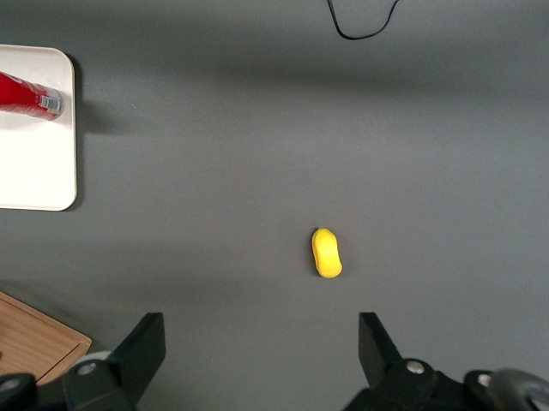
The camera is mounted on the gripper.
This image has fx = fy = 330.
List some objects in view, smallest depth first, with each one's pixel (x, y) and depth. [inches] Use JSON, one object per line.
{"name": "red can", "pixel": [17, 95], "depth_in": 17.9}
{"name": "wooden box", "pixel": [33, 342], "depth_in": 21.1}
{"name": "yellow toy", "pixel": [328, 265], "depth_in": 21.6}
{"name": "white tray", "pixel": [38, 162], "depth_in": 22.1}

